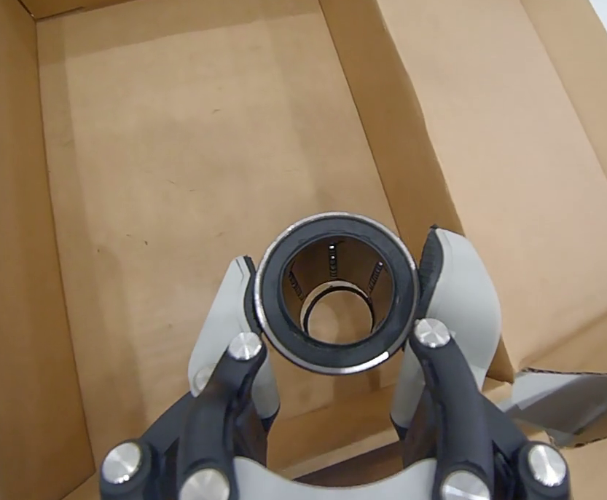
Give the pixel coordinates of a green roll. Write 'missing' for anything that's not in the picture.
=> missing
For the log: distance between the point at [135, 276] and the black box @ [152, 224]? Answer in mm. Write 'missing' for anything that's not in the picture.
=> missing
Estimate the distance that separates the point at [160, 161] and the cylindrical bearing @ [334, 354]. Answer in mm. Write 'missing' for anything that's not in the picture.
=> 187 millimetres
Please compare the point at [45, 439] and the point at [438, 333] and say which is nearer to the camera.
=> the point at [438, 333]
